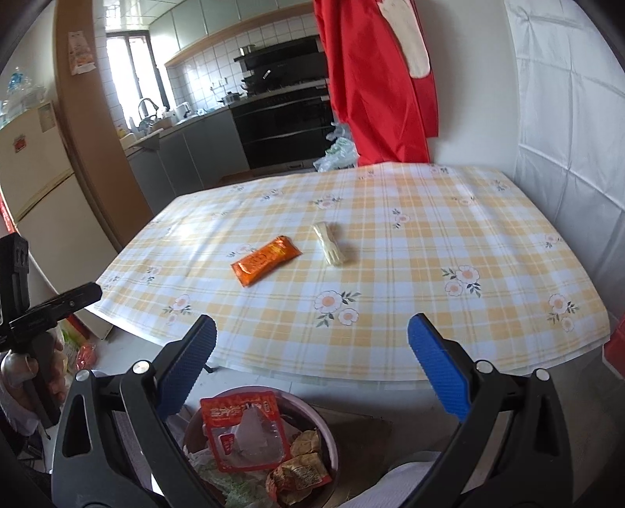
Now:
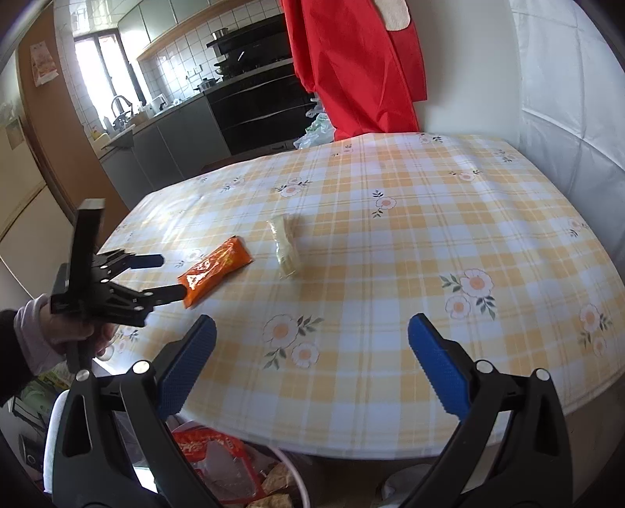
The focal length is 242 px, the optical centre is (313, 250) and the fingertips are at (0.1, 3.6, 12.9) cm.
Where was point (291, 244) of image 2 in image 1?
[334, 243]
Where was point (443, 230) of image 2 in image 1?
[444, 239]
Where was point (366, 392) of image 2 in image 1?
[393, 340]
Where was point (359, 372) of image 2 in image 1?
[387, 328]
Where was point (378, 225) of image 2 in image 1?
[397, 234]
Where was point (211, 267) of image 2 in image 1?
[266, 257]
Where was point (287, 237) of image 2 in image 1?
[329, 238]
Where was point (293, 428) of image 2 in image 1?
[341, 366]
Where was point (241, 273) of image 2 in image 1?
[291, 262]
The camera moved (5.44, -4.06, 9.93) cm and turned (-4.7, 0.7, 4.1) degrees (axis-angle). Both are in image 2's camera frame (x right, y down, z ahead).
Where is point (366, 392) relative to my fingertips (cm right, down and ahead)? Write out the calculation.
Same point in image 1: (393, 340)
Lens distortion: too large to triangulate
Estimated depth: about 17.4 cm
Right of the camera: about 4.4 cm
Down from the camera: about 11.9 cm
From the fingertips = (right, down, depth) - fingertips = (4.4, 11.9, 17.4) - (0.1, 3.6, 12.9) = (4.3, 8.3, 4.5) cm
If I closed now, would that point be between the fingertips? no
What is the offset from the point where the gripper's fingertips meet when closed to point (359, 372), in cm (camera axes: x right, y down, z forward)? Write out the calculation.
Same point in image 1: (387, 328)
Lens distortion: too large to triangulate
Estimated depth: about 18.7 cm
Right of the camera: about 4.0 cm
Down from the camera: about 10.6 cm
From the fingertips = (right, down, depth) - fingertips = (4.0, 10.6, 18.7) - (0.1, 3.6, 12.9) = (3.9, 7.0, 5.8) cm
If I closed now, would that point be between the fingertips? no
